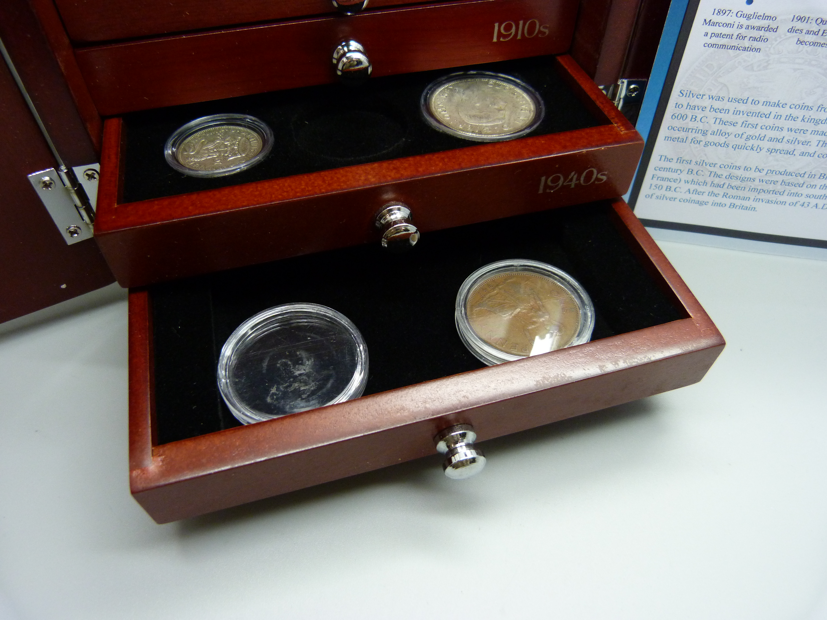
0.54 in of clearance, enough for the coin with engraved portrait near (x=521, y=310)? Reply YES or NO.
NO

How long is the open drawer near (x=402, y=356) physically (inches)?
5.5 in

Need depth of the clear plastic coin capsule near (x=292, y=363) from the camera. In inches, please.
9.4 in

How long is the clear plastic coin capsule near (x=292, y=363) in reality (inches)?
1.5 in

